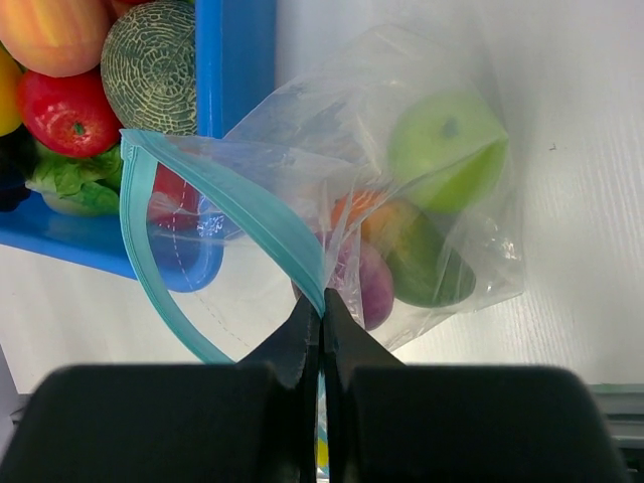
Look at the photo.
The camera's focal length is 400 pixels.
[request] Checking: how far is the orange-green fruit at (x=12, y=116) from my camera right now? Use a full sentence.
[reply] The orange-green fruit at (x=12, y=116) is at a depth of 33.1 centimetres.
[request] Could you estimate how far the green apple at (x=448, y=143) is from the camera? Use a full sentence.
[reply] The estimated depth of the green apple at (x=448, y=143) from the camera is 27.1 centimetres.
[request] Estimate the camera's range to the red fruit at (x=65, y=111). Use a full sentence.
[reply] The red fruit at (x=65, y=111) sits 30.7 centimetres from the camera.
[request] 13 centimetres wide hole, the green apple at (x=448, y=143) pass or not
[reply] yes
